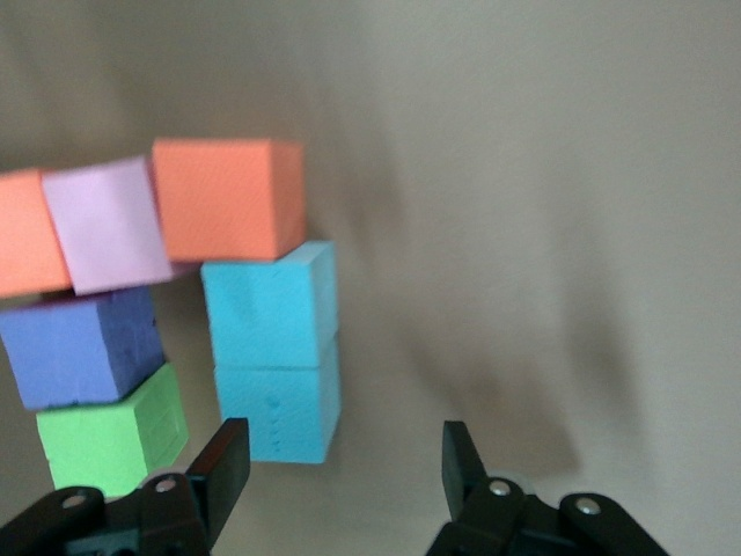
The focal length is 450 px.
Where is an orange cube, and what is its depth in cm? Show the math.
Position in the image: (226, 196)
Opposite edges: (228, 139), (228, 260)
Size in the image = 260 − 139 = 121 px
True size ≈ 6.0 cm
Depth = focal length × true size ÷ size in the image = 450 × 6.0 ÷ 121 = 22.3 cm
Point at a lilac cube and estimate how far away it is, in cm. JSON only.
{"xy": [105, 222], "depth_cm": 23.4}
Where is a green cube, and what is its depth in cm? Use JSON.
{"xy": [110, 432], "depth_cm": 26.6}
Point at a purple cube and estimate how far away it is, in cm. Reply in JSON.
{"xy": [79, 345], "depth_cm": 25.4}
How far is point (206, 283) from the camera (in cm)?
23.7
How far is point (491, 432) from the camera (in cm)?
30.7
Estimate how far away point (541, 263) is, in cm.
27.7
